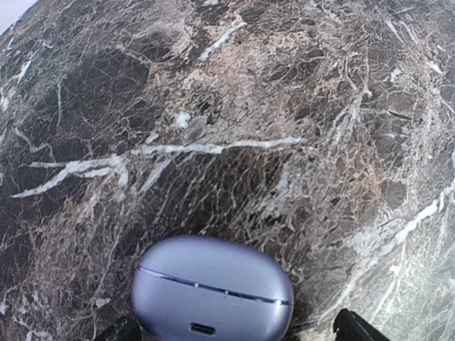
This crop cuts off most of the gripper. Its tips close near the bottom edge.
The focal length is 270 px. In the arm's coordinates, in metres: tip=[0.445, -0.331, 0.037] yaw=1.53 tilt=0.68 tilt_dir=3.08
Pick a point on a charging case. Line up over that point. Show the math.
Charging case: at (213, 298)
Going straight down, the gripper lands at: (238, 331)
Error right in the picture ~ -0.009 m
Error up in the picture ~ 0.015 m
Picture right, in the arm's axes = (cos(yaw), sin(yaw)) = (cos(1.53), sin(1.53)) = (0.041, 0.999)
Picture up, in the arm's axes = (-sin(yaw), cos(yaw)) = (-0.999, 0.041)
Move = error right * picture right + error up * picture up = -0.009 * (0.041, 0.999) + 0.015 * (-0.999, 0.041) = (-0.015, -0.008) m
Target = tip + move = (0.445, -0.331) + (-0.015, -0.008) = (0.430, -0.339) m
Length of the move = sqrt((-0.015)**2 + (-0.008)**2) = 0.017 m
Lined up before moving (within 0.02 m)? 0.017 < 0.02, so yes
